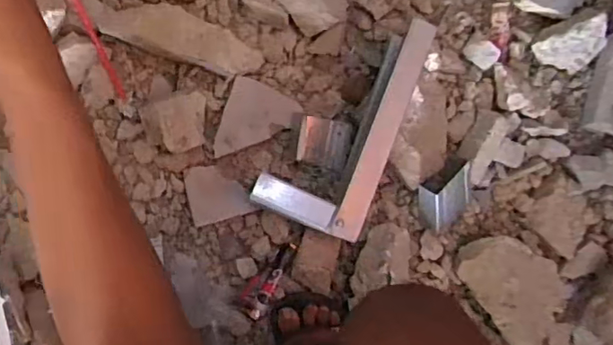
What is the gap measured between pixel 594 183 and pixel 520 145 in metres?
0.131

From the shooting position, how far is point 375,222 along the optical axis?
78.0 centimetres

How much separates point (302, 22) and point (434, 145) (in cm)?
24.8

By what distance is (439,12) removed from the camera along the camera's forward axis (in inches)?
32.35

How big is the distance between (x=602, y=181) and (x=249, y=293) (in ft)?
1.780

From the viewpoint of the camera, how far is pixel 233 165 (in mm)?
760

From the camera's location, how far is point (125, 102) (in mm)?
707

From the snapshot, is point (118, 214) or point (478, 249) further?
point (478, 249)

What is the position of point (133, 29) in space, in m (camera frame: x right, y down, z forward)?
(-0.221, -0.182, 0.680)

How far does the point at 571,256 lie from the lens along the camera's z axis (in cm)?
83.7

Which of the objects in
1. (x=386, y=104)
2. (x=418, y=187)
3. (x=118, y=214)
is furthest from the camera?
(x=418, y=187)

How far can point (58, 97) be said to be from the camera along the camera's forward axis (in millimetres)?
299

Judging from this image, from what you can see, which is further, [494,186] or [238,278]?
[494,186]

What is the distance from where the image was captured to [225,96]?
2.417ft

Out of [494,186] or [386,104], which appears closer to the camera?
[386,104]

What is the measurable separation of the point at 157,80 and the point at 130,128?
0.247 ft

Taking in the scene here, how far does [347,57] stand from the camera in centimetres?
78.2

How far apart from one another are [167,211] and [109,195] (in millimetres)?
403

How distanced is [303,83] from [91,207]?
0.492m

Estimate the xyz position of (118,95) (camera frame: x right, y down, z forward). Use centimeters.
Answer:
(-24.9, -10.2, 70.4)

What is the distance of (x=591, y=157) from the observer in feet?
2.765

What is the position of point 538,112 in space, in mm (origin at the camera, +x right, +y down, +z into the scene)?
(336, -86, 841)

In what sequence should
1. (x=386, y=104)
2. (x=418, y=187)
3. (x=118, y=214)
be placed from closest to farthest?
(x=118, y=214) < (x=386, y=104) < (x=418, y=187)
